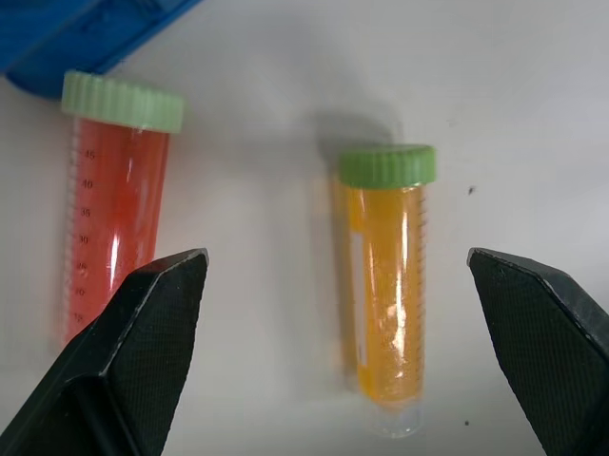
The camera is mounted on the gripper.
### I'm curious how wide the green cap seen at (108,100) is. Give it in centimeters.
1.3 centimetres or so.

